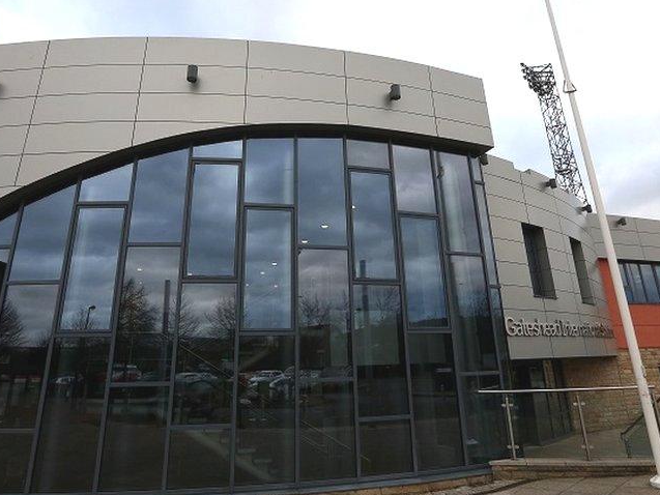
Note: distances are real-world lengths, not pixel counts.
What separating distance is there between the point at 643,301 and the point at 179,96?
16591 mm

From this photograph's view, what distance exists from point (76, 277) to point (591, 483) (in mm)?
8520

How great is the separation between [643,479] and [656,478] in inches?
14.3

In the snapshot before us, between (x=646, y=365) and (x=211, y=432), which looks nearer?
(x=211, y=432)

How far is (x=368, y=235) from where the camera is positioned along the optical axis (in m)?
7.65

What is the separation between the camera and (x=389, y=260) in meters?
7.63

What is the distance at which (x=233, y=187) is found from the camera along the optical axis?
745 centimetres

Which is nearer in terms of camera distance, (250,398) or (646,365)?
(250,398)

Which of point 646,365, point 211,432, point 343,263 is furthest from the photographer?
point 646,365

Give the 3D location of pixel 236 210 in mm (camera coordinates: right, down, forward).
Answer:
(-1589, -630, 7292)

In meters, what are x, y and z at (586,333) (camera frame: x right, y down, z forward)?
(7.22, 2.43, 12.11)

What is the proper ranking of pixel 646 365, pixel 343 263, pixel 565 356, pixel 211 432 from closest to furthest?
pixel 211 432, pixel 343 263, pixel 565 356, pixel 646 365

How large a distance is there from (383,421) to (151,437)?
3.48 metres

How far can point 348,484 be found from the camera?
641 cm

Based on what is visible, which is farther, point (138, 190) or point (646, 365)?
point (646, 365)

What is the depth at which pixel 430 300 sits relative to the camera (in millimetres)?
7620

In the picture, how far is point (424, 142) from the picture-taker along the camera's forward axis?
8682 mm

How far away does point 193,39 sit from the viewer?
7.94m

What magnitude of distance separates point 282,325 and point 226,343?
90cm

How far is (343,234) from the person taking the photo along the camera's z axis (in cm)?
752

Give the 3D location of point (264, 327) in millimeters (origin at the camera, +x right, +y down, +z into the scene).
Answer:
(-1029, 1263, 6748)

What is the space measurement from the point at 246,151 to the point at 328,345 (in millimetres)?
3721

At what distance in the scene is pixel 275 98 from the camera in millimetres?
7838
